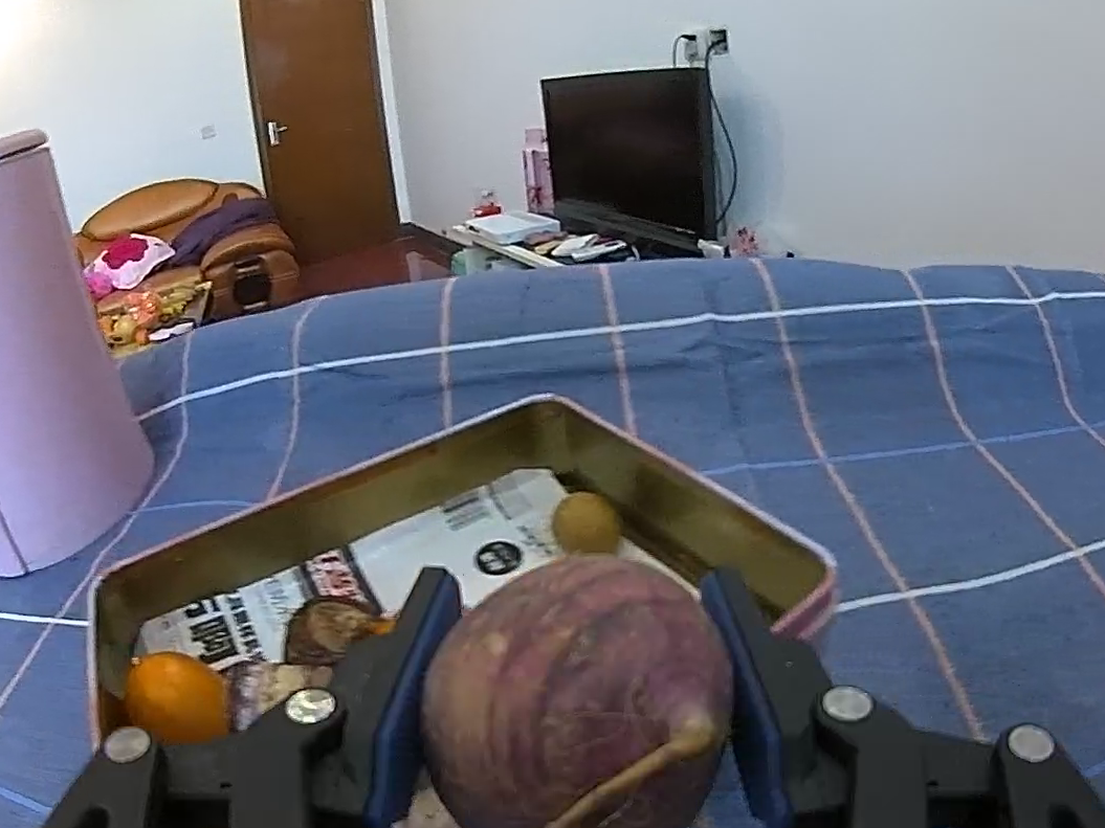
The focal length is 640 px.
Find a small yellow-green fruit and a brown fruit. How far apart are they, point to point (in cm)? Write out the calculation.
Small yellow-green fruit: at (588, 523), depth ≈ 23.5 cm
Brown fruit: at (331, 632), depth ≈ 18.3 cm
Difference in the image plane ≈ 8.6 cm
Depth difference = 23.5 − 18.3 = 5.2 cm
Distance = √(difference in the image plane² + depth difference²) = √(8.6² + 5.2²) = 10.0 cm
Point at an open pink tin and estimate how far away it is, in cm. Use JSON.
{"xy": [703, 490], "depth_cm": 20.5}
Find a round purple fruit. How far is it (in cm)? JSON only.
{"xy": [579, 711], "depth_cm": 7.2}
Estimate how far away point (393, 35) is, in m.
3.440
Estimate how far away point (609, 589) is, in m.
0.085
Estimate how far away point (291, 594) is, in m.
0.221
